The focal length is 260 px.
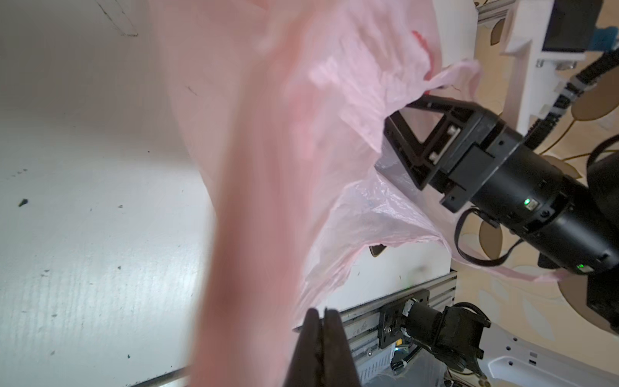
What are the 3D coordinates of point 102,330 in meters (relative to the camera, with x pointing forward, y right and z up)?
(0.207, -0.155, -0.096)

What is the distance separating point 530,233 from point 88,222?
321mm

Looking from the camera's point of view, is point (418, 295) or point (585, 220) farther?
point (418, 295)

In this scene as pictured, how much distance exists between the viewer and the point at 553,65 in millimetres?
155

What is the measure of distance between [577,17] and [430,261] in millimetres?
539

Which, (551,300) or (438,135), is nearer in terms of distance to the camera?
(438,135)

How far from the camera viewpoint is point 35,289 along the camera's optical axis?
181 mm

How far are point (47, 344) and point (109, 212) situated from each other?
87 millimetres

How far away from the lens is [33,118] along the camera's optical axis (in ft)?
0.556

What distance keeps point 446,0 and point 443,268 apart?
60.5cm

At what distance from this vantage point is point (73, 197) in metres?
0.186

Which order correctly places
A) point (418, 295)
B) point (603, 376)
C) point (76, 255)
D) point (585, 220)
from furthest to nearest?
point (418, 295) > point (603, 376) > point (76, 255) > point (585, 220)

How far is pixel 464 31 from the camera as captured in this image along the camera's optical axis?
2.047 feet

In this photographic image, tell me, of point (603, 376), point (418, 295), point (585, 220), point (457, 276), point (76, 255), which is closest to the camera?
point (585, 220)

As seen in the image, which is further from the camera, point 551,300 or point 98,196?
point 551,300

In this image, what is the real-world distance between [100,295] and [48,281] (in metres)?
0.031

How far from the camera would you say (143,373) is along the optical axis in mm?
228

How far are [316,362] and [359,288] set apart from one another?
0.372 metres

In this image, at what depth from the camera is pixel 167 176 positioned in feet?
0.727

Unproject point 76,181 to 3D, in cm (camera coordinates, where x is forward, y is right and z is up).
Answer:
(18.6, -16.0, 0.9)

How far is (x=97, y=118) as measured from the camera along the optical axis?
0.189 meters

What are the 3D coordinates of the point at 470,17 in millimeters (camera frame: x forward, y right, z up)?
(648, 445, 453)

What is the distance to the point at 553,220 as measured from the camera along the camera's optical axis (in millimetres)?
168
